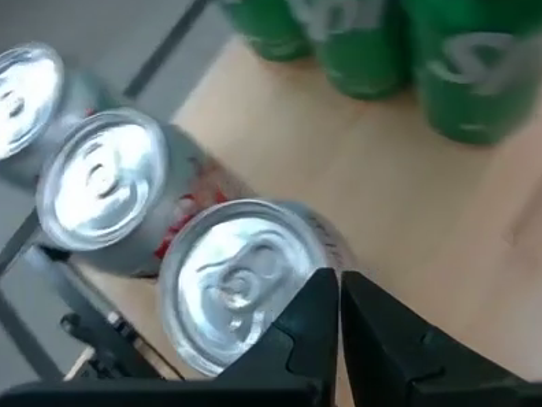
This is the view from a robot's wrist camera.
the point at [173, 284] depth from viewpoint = 13.9 cm
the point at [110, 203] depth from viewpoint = 15.9 cm
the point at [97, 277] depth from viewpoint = 30.6 cm
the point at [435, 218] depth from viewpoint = 23.8 cm
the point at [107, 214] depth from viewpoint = 15.8 cm
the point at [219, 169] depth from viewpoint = 18.9 cm
